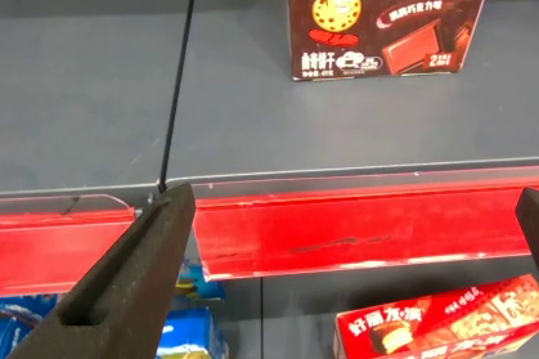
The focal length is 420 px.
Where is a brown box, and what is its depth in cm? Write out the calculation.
Pixel: (374, 27)
Edges: (291, 30), (474, 30)
Apparent span = 474 - 291 = 183 px
Physical span ≈ 8.8 cm
Distance from the camera = focal length * physical span / apparent span = 420 * 8.8 / 183 = 20.2 cm
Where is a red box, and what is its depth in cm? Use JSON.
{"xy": [409, 336], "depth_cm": 44.4}
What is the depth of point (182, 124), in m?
0.197
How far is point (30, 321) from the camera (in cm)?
44.0
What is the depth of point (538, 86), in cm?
21.5
